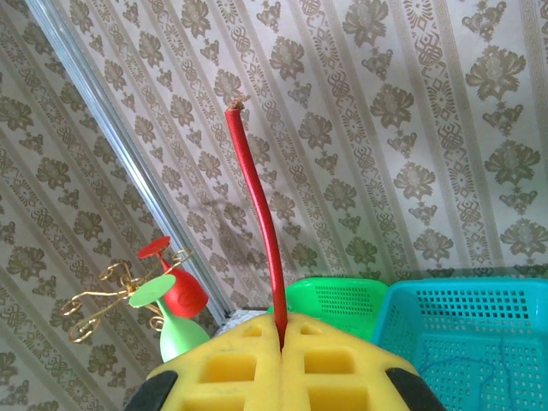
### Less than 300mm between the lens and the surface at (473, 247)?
No.

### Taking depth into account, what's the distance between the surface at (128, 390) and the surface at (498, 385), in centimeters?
75.2cm.

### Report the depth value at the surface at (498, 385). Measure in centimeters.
50.2cm.

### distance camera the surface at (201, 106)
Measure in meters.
0.706m.

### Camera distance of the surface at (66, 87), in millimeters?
770mm.

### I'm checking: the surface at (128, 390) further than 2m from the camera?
No.

